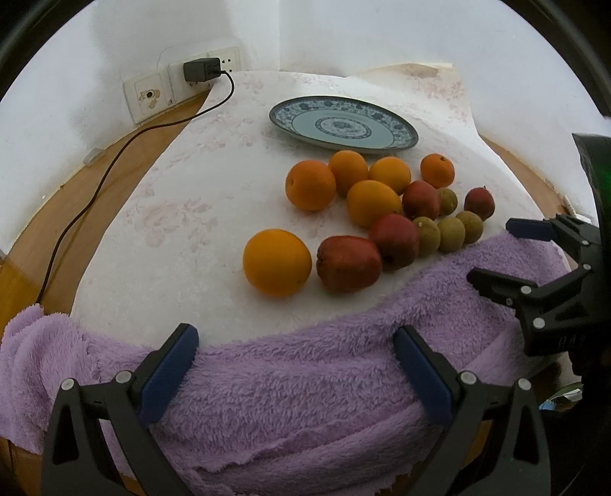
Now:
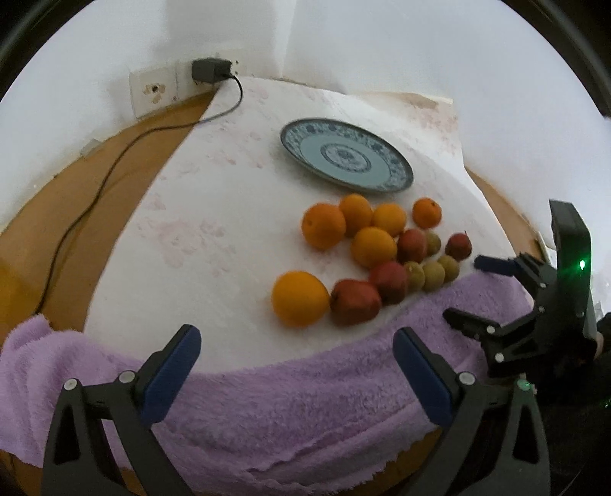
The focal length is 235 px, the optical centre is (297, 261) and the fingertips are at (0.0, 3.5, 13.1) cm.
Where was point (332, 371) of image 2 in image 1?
[315, 352]
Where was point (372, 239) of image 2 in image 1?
[366, 191]
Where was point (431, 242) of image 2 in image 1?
[444, 197]
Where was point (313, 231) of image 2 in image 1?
[295, 190]
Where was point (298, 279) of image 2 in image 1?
[271, 237]
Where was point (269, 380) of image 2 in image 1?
[233, 358]
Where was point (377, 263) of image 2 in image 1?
[376, 218]
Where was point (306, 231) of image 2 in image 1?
[289, 192]
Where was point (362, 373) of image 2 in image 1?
[358, 354]
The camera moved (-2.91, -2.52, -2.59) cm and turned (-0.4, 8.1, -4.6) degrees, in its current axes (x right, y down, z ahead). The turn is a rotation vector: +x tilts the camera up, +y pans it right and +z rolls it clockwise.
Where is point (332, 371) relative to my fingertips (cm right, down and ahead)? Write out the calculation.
Same point in image 1: (315, 352)
Lens distortion: small
Corrected for the turn = (315, 352) rotated by (0.4, -8.1, 4.6) degrees = (274, 350)
Parallax in x = 274 - 332 = -58 px
Pixels from centre = 274 - 297 = -23 px
Depth = (focal length · move right - pixels from centre · move ahead) / parallax = (235 · (-2.91) - (-23) · (-2.59)) / (-58) = (-683.85 - 59.57) / (-58) = -743.42 / (-58) = 12.8 cm
Right of the camera ≈ 2.1 cm
Down from the camera ≈ 6.6 cm
From the fingertips = (right, down, depth) - fingertips = (2.1, 6.6, 12.8) - (0.0, 3.5, 13.1) = (2.1, 3.1, -0.3) cm
Would closing now pinch that exact spot? no
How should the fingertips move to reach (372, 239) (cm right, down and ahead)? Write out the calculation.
Same point in image 1: (366, 191)
Lens distortion: small
Corrected for the turn = (366, 191) rotated by (0.4, -8.1, 4.6) degrees = (336, 196)
Parallax in y = 196 - 239 = -43 px
Pixels from centre = 196 - 261 = -65 px
Depth = (focal length · move down - pixels from centre · move ahead) / parallax = (235 · (-2.52) - (-65) · (-2.59)) / (-43) = (-592.2 - 168.35) / (-43) = -760.55 / (-43) = 17.7 cm
Right of the camera ≈ 5.9 cm
Down from the camera ≈ -1.7 cm
From the fingertips = (right, down, depth) - fingertips = (5.9, -1.7, 17.7) - (0.0, 3.5, 13.1) = (5.9, -5.2, 4.6) cm
Would closing now pinch that exact spot? no
